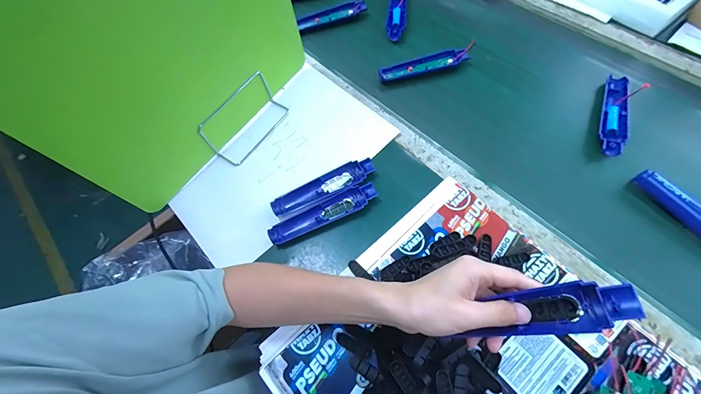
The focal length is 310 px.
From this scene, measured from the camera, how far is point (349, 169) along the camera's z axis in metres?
0.503

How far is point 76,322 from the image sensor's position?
236 mm

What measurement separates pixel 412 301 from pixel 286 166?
33.3 centimetres

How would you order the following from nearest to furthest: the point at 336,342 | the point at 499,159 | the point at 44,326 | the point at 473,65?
1. the point at 44,326
2. the point at 336,342
3. the point at 473,65
4. the point at 499,159

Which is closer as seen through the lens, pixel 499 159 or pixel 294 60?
pixel 294 60

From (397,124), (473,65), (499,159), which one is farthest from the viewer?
(499,159)

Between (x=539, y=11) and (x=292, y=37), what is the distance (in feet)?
1.706

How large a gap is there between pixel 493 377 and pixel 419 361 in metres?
0.085

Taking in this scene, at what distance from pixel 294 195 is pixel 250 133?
0.168 meters

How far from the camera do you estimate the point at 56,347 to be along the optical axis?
21.6 cm

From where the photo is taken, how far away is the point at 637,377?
34.0cm

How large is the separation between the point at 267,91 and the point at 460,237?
1.385 feet

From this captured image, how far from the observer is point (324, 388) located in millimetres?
373

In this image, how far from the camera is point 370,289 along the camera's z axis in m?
0.307

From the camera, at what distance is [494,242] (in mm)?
428

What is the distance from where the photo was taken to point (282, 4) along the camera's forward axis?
0.481 m

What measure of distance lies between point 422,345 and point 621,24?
71.2 centimetres

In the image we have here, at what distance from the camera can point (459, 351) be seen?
345 mm

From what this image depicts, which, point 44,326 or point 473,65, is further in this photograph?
point 473,65

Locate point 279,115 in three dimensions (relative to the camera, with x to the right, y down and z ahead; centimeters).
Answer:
(-13.3, -15.2, 57.5)

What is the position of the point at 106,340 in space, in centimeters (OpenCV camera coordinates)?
(-19.4, 11.4, 24.4)

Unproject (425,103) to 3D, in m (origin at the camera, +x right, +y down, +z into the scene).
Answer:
(0.161, -0.200, 0.656)

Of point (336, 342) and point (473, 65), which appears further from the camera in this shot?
point (473, 65)
